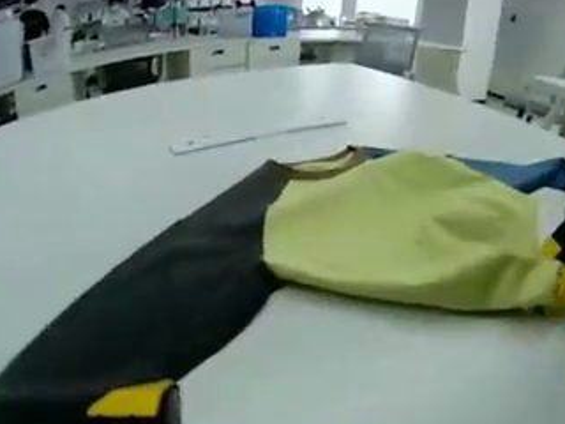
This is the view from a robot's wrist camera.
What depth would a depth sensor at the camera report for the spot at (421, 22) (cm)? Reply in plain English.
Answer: Around 417.4 cm.
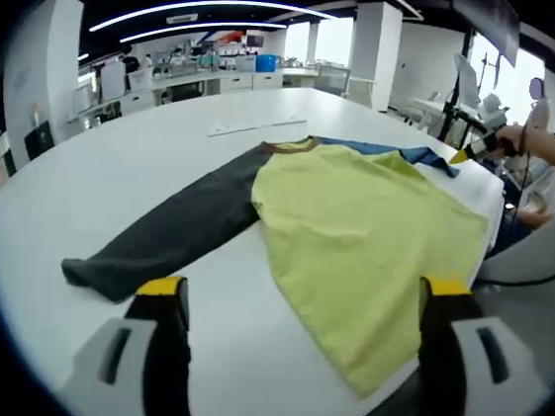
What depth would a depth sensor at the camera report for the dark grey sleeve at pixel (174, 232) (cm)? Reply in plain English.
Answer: Around 24.4 cm.
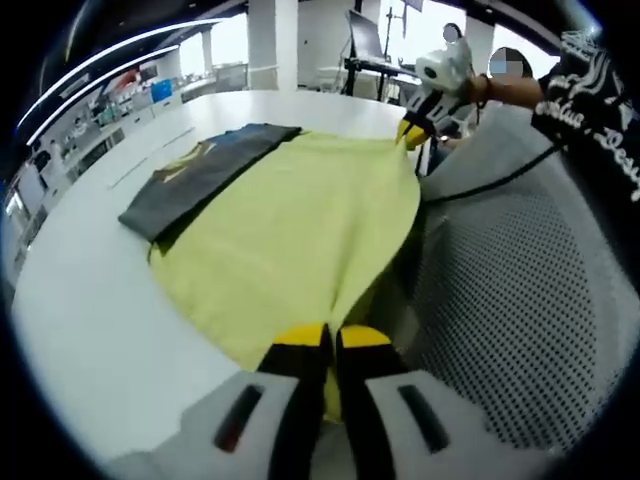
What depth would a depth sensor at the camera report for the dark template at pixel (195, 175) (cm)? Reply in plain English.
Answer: Around 26.7 cm.
